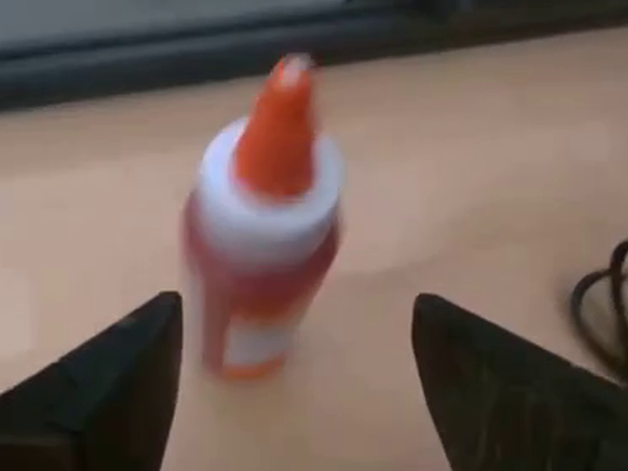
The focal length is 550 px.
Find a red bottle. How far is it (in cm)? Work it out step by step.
Location: (265, 230)
Edge pixels: (184, 212), (339, 221)
Apparent size = sqrt((339 - 184)^2 + (221 - 212)^2) = 155 px
Actual size: about 3.1 cm
Distance = focal length * actual size / apparent size = 550 * 3.1 / 155 = 11.0 cm
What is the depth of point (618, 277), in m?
0.191
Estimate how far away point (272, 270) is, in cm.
10.9
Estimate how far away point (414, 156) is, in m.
0.226
